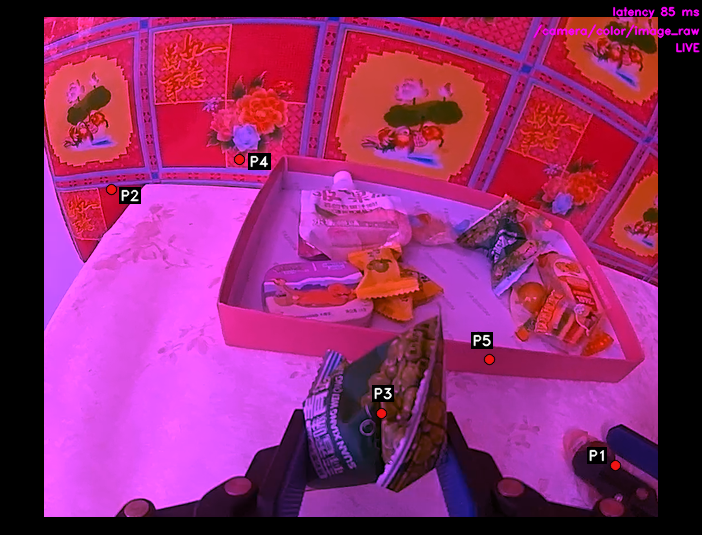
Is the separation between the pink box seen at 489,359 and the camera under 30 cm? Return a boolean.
true
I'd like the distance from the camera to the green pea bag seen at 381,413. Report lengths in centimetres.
approx. 9.0 cm
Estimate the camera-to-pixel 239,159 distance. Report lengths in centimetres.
approx. 28.0 cm
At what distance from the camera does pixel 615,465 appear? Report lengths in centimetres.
approx. 11.4 cm
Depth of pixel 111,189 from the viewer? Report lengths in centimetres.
approx. 28.4 cm
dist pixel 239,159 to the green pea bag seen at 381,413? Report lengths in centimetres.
approx. 25.5 cm
